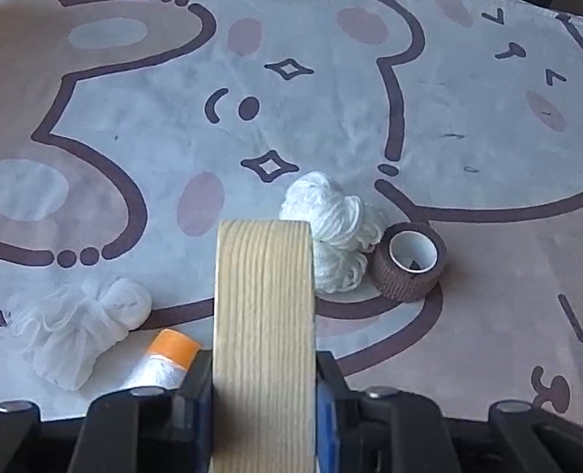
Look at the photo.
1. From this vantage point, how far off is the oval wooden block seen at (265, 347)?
127 millimetres
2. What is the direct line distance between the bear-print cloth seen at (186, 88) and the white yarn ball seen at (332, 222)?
179 millimetres
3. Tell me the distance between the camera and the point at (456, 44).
498 millimetres
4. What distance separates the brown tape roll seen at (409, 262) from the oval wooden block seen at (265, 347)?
250 millimetres
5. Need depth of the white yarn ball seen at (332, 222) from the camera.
318 millimetres
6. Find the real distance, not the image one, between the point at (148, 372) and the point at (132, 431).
198 millimetres
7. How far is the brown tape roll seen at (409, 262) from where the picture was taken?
365 millimetres
